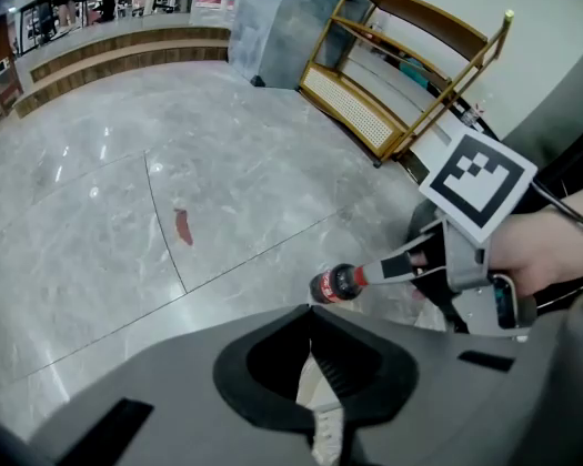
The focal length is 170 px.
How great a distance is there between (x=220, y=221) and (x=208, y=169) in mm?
158

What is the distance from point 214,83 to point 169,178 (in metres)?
0.644

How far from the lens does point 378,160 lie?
66.7cm

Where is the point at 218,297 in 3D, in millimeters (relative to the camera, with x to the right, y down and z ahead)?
(-134, 118, 290)

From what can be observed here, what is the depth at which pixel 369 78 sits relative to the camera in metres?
0.695

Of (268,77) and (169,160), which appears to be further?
(268,77)

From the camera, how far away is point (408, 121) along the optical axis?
0.674 meters

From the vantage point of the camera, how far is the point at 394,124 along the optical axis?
533mm

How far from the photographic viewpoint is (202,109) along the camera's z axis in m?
0.498

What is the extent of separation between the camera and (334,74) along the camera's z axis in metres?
0.789

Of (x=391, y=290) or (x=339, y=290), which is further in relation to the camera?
(x=391, y=290)

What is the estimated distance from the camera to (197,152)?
1.344ft

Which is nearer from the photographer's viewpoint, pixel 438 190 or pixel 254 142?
pixel 438 190

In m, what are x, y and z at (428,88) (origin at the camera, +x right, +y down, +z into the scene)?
(0.681, -0.737, 0.514)

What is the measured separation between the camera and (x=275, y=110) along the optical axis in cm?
63.3

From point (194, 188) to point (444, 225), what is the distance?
44.5 cm

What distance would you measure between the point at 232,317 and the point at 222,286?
5.9cm

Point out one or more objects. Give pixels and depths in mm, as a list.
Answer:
- soda bottle (337,285): 243 mm
